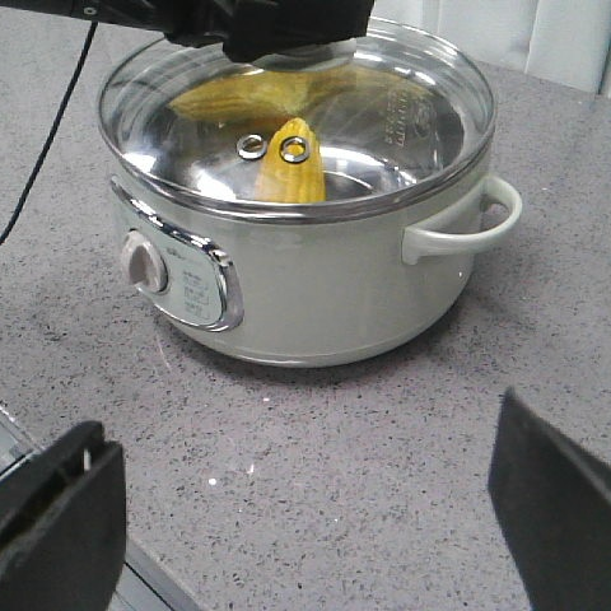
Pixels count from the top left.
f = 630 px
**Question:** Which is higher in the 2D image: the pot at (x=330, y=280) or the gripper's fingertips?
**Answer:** The pot at (x=330, y=280).

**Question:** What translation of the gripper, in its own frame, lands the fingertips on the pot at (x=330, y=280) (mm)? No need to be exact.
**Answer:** Right by 16 millimeters, down by 42 millimeters, forward by 220 millimeters.

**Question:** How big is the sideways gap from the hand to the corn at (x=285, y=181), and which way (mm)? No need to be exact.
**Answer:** Left by 8 millimeters.

